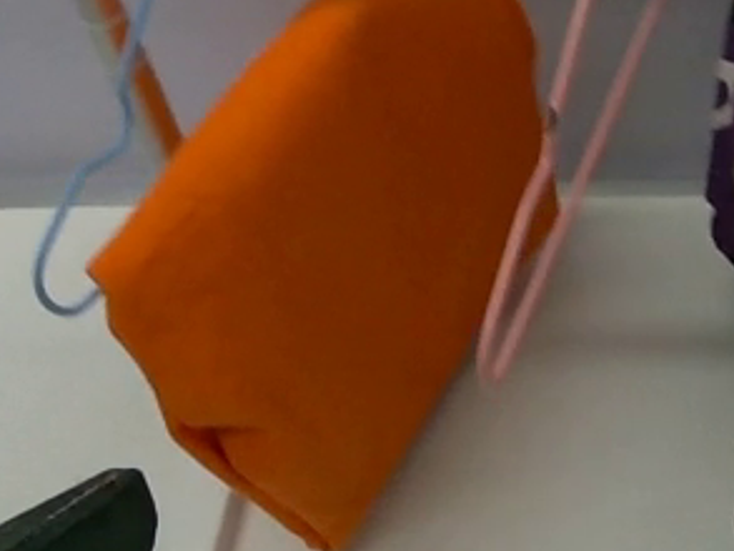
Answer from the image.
What's the camera's distance to the surface at (144,88)? No need to be exact. It's about 518 mm away.
What's the camera's distance to the surface at (108,296)? No need to be exact. It's about 401 mm away.
What's the camera's distance to the surface at (695,389)? No need to be exact. It's about 594 mm away.
What's the camera's distance to the surface at (567,389)? No need to be exact. It's about 615 mm away.
